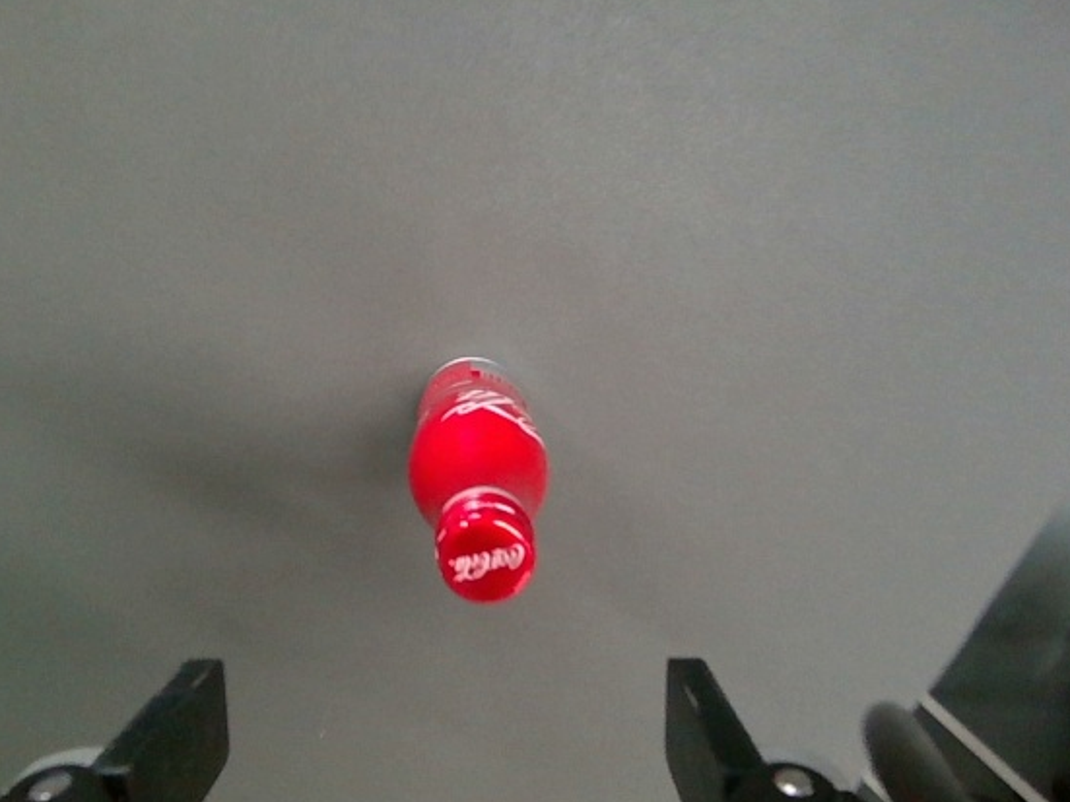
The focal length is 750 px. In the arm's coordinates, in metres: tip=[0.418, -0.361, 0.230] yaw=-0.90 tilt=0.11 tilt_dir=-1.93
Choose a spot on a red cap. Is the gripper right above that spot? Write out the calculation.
Red cap: at (486, 550)
Where the gripper would land: (438, 555)
Gap right in the picture ≈ 0.013 m
Gap up in the picture ≈ 0.001 m
Picture right, in the arm's axes = (cos(yaw), sin(yaw)) = (cos(-0.90), sin(-0.90)) = (0.622, -0.783)
Picture up, in the arm's axes = (-sin(yaw), cos(yaw)) = (0.783, 0.622)
Move = gap right × picture right + gap up × picture up = 0.013 × (0.622, -0.783) + 0.001 × (0.783, 0.622) = (0.009, -0.010) m
New position = tip + move = (0.418, -0.361) + (0.009, -0.010) = (0.427, -0.371) m
Distance to move = √(0.009² + (-0.010)²) = 0.013 m
Lined up (within 0.02 m)? 0.013 < 0.02, so yes
